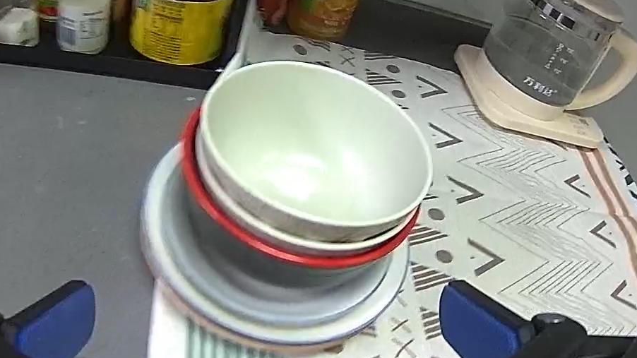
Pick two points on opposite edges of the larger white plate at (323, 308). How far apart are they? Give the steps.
Physical span ≈ 17.9 cm
Opposite edges: (142, 213), (379, 314)
Span in pixels = √((379 - 142)² + (314 - 213)²) = 258 px
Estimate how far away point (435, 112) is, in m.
0.598
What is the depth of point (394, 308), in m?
0.397
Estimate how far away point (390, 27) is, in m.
0.689
